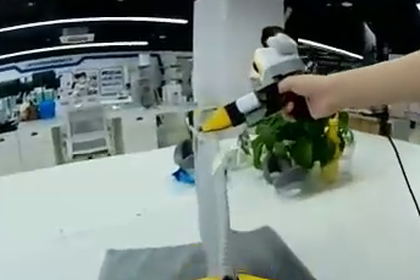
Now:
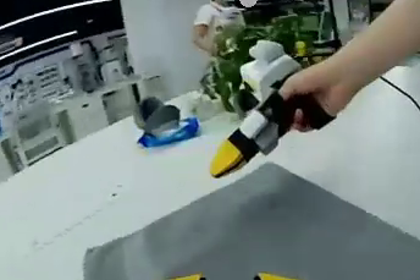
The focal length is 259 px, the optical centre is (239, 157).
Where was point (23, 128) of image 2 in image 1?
[75, 122]
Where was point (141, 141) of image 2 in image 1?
[174, 174]
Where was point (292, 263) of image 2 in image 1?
out of view
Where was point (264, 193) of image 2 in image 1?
[253, 250]
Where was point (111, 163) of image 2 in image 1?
[144, 187]
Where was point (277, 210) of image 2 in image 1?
[256, 267]
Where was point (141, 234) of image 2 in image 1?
[148, 252]
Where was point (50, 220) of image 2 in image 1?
[80, 218]
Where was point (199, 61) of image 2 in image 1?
hidden
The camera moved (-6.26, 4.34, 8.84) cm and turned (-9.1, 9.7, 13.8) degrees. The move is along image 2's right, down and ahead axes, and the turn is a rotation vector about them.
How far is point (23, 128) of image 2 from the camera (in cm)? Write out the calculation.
In image 1: (75, 122)
Lens distortion: too large to triangulate
Depth: about 189.3 cm
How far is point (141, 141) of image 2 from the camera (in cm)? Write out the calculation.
In image 1: (174, 174)
Lens distortion: too large to triangulate
Depth: about 69.0 cm
